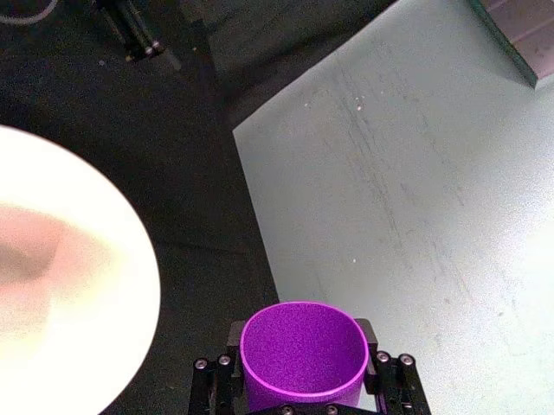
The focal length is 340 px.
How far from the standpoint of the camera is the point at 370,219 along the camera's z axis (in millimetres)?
713

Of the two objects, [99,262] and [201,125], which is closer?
[99,262]

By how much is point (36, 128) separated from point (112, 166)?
0.07 m

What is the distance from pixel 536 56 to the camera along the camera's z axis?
597mm

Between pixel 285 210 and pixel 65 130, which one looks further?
pixel 285 210

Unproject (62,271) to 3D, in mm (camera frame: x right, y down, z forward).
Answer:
(-127, 38, 200)

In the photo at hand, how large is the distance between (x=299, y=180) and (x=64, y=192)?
2.157 ft

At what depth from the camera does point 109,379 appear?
0.15 metres

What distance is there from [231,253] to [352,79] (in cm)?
57.2

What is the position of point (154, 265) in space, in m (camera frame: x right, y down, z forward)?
(-0.070, 0.033, 0.195)

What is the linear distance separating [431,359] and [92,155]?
2.057 ft

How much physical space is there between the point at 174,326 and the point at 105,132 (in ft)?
0.64

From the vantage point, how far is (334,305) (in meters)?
0.72

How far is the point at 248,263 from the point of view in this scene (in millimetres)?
439

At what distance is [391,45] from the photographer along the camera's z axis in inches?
30.24

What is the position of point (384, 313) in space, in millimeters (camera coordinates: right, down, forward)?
(211, 206, 663)

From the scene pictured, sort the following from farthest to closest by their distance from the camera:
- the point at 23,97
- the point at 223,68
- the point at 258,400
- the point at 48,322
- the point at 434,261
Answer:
1. the point at 223,68
2. the point at 434,261
3. the point at 23,97
4. the point at 48,322
5. the point at 258,400

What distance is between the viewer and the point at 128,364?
15.8 cm

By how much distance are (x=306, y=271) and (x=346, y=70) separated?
1.586 ft

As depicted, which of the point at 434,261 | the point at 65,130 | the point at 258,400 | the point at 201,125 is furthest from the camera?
the point at 434,261

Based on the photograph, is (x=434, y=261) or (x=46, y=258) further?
(x=434, y=261)

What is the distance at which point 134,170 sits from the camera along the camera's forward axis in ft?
1.11

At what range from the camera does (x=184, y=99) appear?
0.48 m
